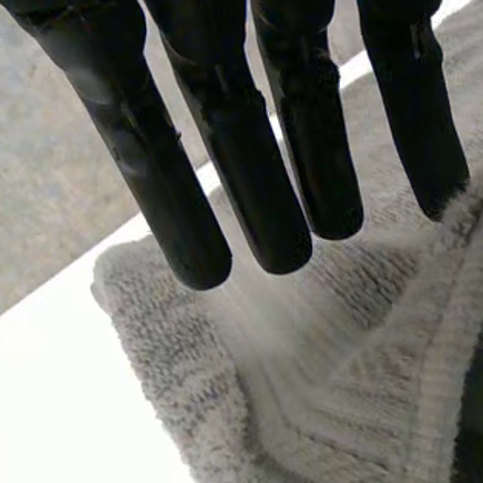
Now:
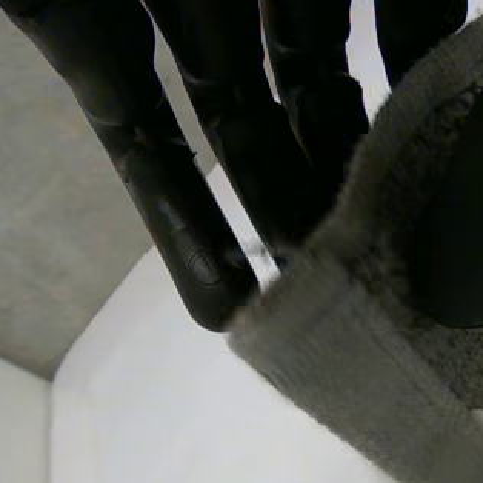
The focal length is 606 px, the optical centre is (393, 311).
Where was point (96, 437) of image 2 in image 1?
out of view
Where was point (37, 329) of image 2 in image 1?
out of view
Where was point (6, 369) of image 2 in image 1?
out of view
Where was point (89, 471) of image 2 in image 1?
out of view
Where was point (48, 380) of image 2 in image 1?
out of view
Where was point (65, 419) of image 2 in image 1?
out of view
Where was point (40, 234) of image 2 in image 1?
out of view
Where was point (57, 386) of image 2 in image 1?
out of view
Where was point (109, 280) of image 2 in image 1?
out of view
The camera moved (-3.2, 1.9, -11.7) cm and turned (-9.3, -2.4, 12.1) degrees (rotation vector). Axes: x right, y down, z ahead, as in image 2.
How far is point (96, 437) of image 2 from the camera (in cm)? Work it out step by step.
In image 1: out of view, so can't triangulate
Depth ≈ 50.6 cm
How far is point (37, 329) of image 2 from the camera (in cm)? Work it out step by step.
In image 1: out of view, so can't triangulate
Depth ≈ 69.1 cm
